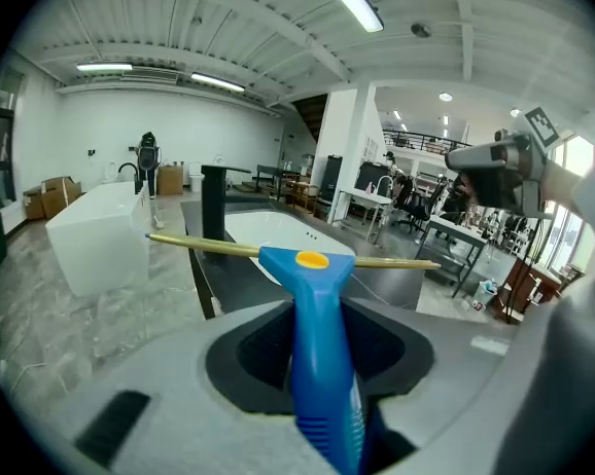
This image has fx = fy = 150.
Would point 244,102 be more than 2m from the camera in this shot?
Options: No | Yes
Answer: Yes
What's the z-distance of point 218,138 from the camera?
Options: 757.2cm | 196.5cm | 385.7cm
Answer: 385.7cm
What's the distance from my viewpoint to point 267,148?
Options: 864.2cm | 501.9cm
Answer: 501.9cm
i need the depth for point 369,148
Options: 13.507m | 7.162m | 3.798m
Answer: 3.798m
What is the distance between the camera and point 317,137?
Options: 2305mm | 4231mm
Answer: 4231mm
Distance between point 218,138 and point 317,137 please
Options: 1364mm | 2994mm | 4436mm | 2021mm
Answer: 2994mm
